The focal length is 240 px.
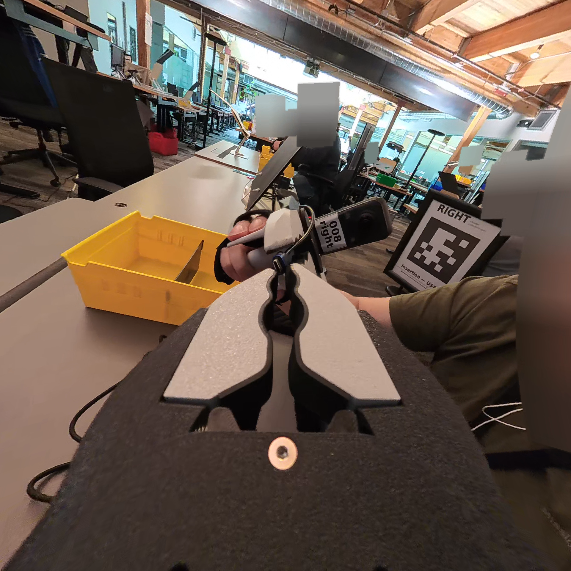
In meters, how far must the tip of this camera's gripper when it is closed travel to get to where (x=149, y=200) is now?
0.938

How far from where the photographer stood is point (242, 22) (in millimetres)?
4588

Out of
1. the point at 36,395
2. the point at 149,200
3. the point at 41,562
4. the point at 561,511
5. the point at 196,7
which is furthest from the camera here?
the point at 196,7

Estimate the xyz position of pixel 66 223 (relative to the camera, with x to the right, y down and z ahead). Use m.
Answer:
(-0.522, -0.148, 0.570)

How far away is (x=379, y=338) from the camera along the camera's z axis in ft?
0.273

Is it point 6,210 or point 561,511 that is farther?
point 6,210

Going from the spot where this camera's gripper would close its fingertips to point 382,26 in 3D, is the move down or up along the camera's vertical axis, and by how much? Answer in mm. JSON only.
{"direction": "up", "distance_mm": 4582}

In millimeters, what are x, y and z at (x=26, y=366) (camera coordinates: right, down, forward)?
(-325, 101, 300)

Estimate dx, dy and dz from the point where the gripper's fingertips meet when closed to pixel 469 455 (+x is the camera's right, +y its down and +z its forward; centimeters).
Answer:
(4.2, 4.6, -9.1)

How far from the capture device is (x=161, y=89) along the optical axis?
3.901m

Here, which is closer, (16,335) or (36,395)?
(36,395)

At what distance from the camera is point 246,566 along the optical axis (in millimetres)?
37

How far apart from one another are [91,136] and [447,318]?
1.523 m

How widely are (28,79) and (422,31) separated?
5891 millimetres

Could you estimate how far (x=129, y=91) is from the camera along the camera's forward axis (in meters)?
1.263

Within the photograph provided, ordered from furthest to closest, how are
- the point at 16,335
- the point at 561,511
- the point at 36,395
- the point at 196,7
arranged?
the point at 196,7 → the point at 16,335 → the point at 36,395 → the point at 561,511

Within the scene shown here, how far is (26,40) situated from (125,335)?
3182 mm

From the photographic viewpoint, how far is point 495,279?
1.185 feet

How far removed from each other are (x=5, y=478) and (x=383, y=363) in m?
0.359

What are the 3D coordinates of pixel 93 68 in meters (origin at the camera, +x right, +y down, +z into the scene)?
(-2.386, -2.696, 2.973)

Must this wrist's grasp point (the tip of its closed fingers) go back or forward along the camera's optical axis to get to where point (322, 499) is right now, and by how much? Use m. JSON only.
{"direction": "back", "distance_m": 0.101}

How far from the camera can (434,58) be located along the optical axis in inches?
174.64

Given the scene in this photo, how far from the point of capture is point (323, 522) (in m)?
0.041

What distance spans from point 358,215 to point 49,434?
15.89 inches

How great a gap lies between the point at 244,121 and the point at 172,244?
13.334 feet

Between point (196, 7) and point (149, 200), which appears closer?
point (149, 200)

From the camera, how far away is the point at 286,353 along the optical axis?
451 mm
